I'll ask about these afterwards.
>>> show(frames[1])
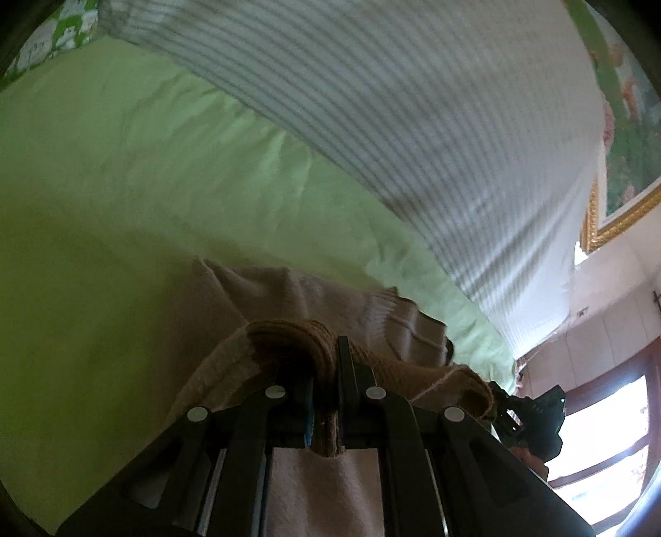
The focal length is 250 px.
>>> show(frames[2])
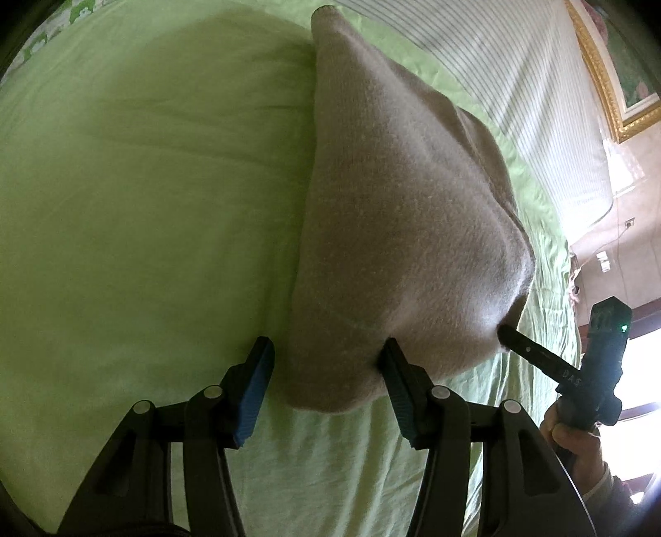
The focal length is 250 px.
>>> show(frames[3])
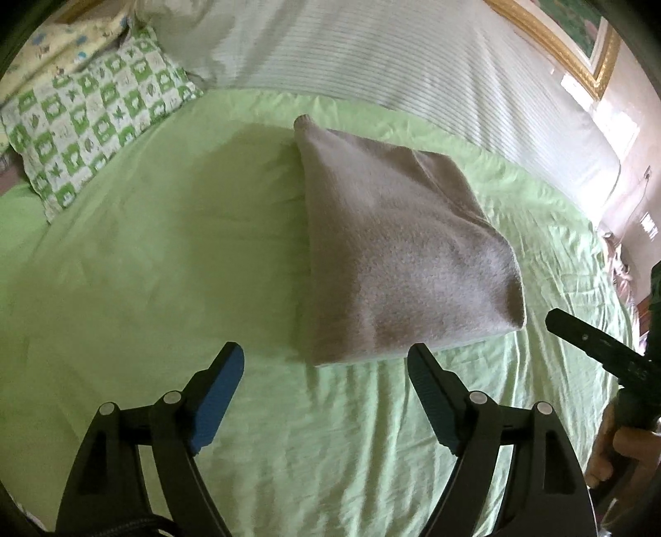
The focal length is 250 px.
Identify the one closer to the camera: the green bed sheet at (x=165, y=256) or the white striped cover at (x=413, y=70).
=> green bed sheet
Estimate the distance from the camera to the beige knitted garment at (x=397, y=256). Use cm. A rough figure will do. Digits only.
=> 21
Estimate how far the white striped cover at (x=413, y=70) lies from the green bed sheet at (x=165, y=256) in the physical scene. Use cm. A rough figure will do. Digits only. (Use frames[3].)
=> 51
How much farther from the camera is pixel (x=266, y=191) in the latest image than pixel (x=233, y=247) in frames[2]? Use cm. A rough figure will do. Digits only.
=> 18
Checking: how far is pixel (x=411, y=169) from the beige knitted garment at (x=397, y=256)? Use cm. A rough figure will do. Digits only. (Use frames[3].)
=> 17
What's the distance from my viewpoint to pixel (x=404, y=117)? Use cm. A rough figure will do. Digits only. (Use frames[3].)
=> 42
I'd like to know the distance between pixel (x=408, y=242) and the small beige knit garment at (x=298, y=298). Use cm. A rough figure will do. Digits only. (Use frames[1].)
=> 18
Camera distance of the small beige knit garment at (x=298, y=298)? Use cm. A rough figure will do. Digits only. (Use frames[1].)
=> 15
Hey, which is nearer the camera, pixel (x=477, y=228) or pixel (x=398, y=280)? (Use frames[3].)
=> pixel (x=398, y=280)
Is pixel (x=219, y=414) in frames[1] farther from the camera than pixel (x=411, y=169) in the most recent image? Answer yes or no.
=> No.
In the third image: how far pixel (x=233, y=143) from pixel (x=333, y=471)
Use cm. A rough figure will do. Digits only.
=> 42
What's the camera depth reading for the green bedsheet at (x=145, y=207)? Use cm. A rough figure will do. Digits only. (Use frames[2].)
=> 11
